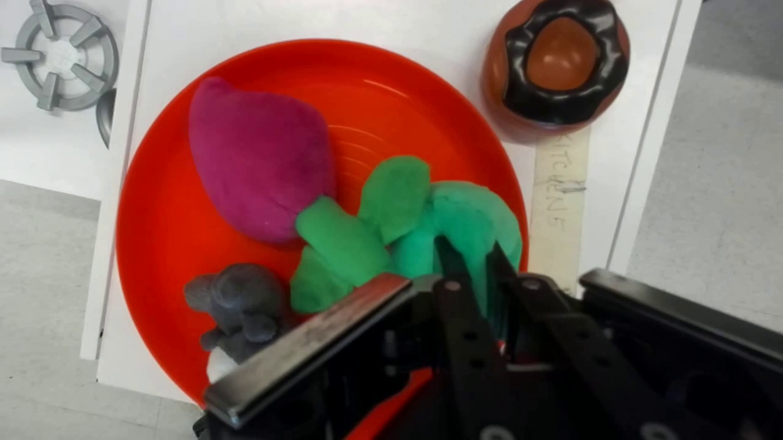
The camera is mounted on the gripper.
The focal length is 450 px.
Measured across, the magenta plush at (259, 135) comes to 6.4 cm.
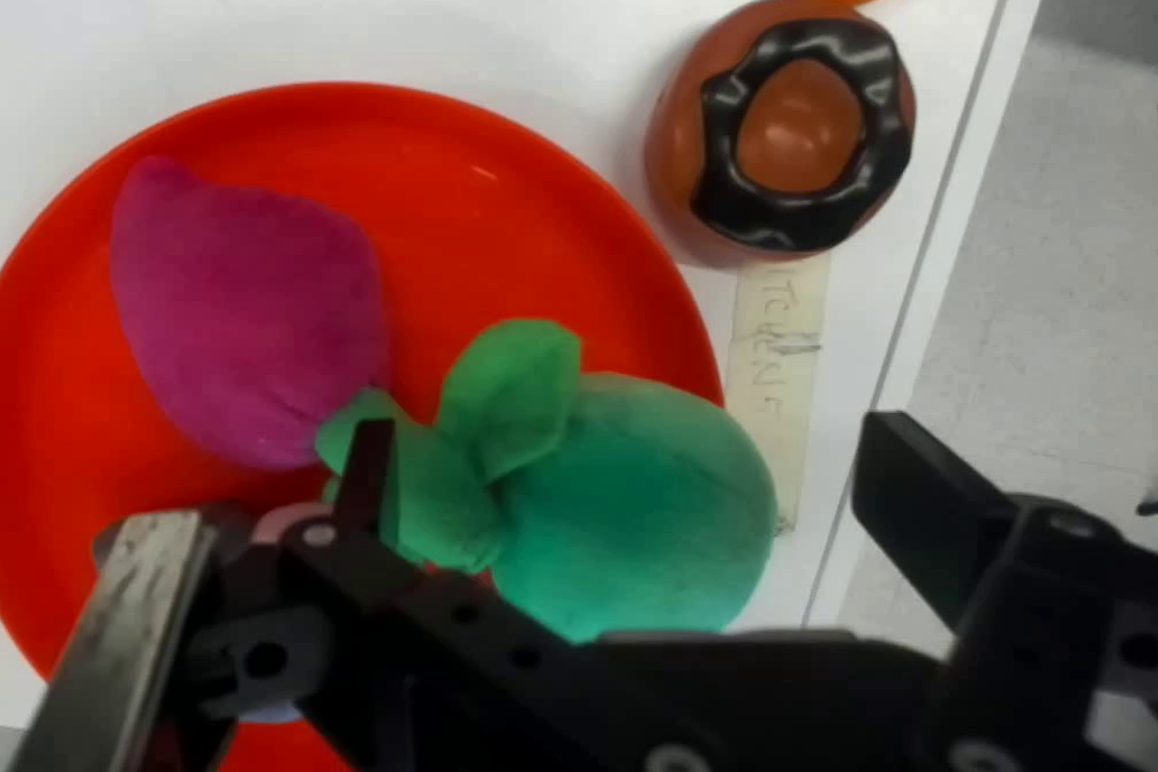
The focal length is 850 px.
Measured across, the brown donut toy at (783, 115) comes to 5.7 cm.
